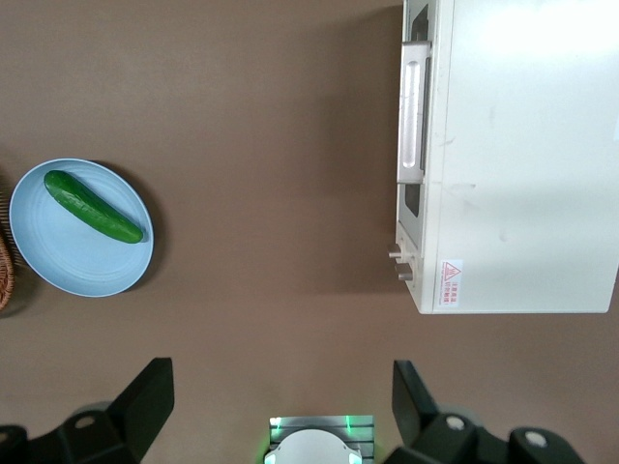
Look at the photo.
Of the two, the silver bar handle seen at (414,120) and the green cucumber seen at (95,206), which is closest to the camera? silver bar handle
From the camera's point of view, which is nearer: the pale blue round plate seen at (57,261) or the small boxy cream-white toaster oven seen at (521,156)? small boxy cream-white toaster oven
So how far is the green cucumber seen at (95,206) from the pale blue round plate seen at (57,261)? I need it in cm. 13.8
What is the distance between the camera and the surface at (323,356)? I need it in cm. 66.3
